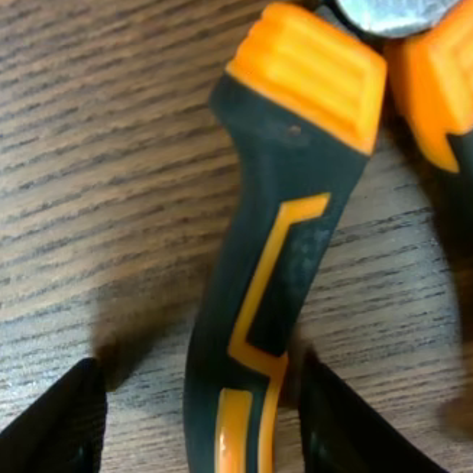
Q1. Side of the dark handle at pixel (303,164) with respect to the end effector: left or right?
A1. right

